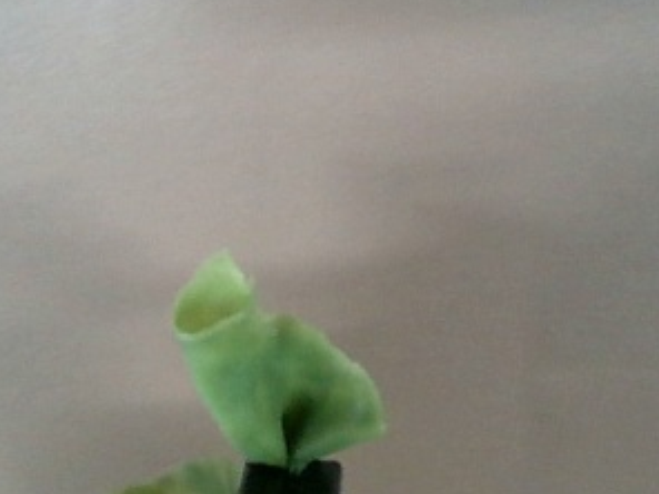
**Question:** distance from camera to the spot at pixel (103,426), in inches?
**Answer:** Estimated at 9.4 inches.

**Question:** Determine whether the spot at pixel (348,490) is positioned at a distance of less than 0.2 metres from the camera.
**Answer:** No

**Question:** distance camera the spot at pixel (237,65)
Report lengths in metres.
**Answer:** Somewhere near 0.209 metres.

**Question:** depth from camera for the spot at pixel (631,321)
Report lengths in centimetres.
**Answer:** Approximately 23.8 centimetres.

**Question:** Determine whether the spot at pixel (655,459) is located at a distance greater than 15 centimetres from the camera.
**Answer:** Yes

